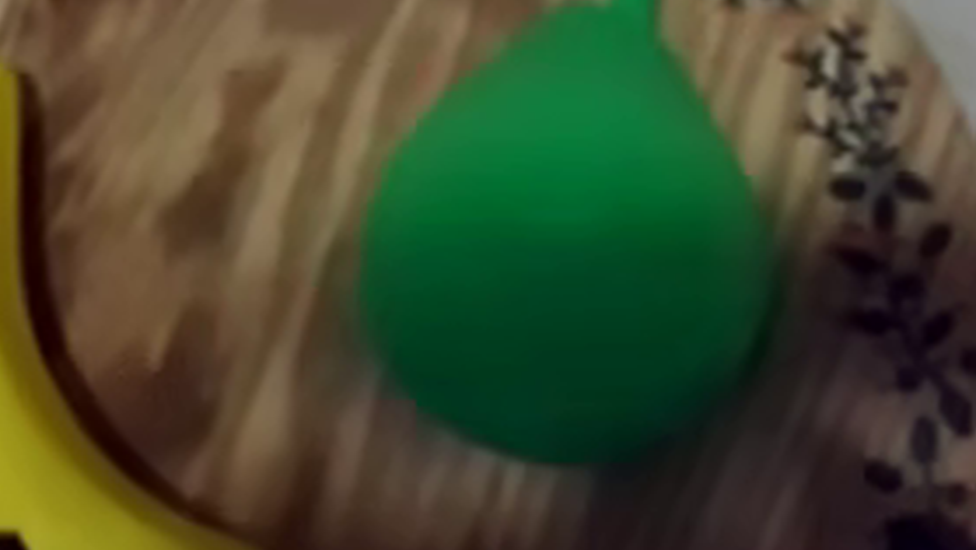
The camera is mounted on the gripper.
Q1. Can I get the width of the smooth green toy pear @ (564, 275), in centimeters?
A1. Approximately 6.0 centimeters.

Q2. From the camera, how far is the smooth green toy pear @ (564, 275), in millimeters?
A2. The smooth green toy pear @ (564, 275) sits about 194 millimeters away.

